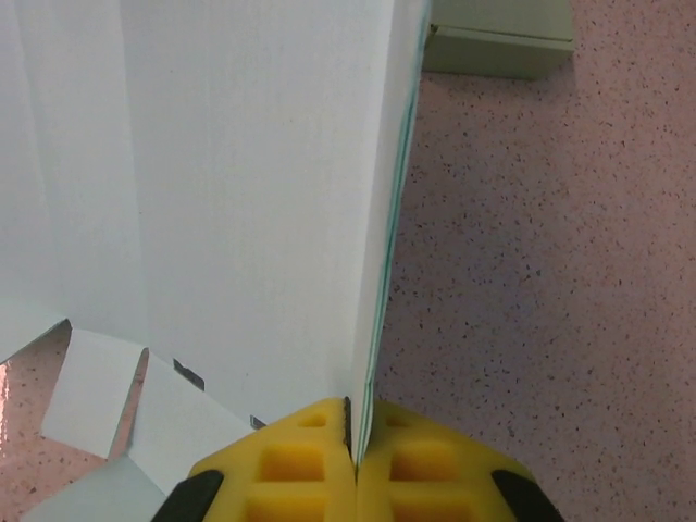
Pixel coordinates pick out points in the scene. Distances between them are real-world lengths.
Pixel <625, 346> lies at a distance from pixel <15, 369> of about 383 millimetres.
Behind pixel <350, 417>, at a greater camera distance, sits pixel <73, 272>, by 90 millimetres.
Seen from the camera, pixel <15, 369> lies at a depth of 218 millimetres.
